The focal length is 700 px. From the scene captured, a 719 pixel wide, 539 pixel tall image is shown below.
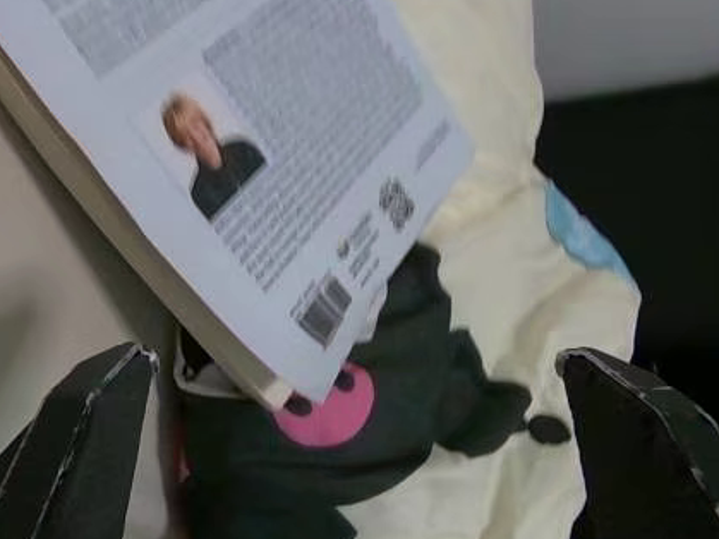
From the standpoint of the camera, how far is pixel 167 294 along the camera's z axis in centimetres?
20.6

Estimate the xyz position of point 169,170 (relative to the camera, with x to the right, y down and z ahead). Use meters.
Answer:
(-0.054, -0.028, 0.193)

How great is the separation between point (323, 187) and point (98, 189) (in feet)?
0.243

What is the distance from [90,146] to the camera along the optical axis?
179 millimetres

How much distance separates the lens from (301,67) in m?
0.230

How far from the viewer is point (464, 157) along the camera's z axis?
28.7 centimetres

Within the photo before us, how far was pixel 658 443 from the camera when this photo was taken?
86mm

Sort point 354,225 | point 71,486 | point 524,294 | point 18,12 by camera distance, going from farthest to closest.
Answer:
point 524,294
point 354,225
point 18,12
point 71,486

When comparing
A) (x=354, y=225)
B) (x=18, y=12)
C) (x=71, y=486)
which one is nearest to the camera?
(x=71, y=486)

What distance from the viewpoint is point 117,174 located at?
0.601 ft

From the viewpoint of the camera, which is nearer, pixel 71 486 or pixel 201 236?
pixel 71 486

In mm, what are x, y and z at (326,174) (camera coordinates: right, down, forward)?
(-11, -32, 232)

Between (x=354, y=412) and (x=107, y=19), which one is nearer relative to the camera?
(x=107, y=19)

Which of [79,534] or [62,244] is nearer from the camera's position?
[79,534]

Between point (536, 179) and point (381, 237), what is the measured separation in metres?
0.174

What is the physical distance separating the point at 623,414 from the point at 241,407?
0.166 m

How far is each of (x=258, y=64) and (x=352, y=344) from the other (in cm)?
9.6

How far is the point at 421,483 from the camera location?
26.1cm

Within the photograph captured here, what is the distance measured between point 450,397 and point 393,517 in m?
0.053

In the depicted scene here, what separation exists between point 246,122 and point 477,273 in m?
0.155

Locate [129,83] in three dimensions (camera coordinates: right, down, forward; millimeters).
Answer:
(-63, -51, 186)

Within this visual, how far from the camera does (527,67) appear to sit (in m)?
0.352

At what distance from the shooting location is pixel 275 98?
221mm
